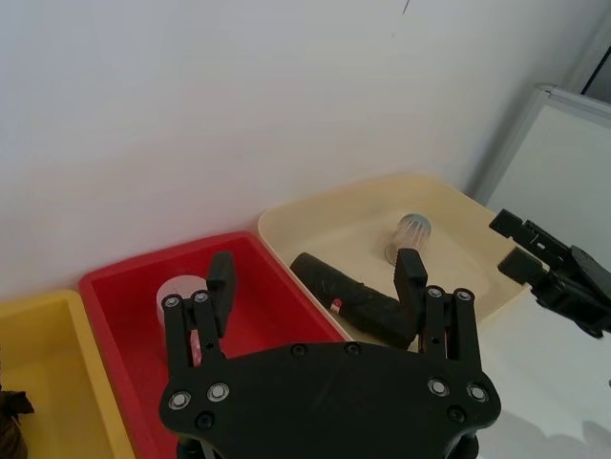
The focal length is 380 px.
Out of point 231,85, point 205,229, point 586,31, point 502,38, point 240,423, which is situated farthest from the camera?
point 586,31

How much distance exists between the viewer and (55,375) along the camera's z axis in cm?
32.6

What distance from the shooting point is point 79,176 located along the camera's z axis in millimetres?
295

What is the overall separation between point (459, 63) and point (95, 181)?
0.506 meters

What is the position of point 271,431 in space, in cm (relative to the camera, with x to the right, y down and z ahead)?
(-0.8, 5.0, 9.3)

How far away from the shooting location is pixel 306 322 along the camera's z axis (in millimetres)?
373

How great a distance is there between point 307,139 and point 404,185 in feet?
0.833

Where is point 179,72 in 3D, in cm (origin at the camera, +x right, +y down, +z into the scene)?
(-10.0, -12.7, 30.0)

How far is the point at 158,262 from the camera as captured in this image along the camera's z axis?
37.8cm

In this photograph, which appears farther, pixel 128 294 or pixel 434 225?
pixel 434 225

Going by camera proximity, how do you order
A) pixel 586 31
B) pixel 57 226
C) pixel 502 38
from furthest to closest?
pixel 586 31, pixel 502 38, pixel 57 226

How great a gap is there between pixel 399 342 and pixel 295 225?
20.2 centimetres

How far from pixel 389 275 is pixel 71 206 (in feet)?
1.409

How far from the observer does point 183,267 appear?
0.400 metres

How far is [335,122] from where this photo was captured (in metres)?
0.459

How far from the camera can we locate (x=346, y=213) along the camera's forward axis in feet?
1.929

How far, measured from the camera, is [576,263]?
10.26 inches

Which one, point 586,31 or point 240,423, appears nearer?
point 240,423

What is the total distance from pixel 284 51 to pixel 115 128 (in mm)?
166

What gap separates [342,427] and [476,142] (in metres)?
0.769

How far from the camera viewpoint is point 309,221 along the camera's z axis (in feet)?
1.764

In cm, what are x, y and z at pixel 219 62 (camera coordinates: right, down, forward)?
(-7.2, -14.2, 31.7)
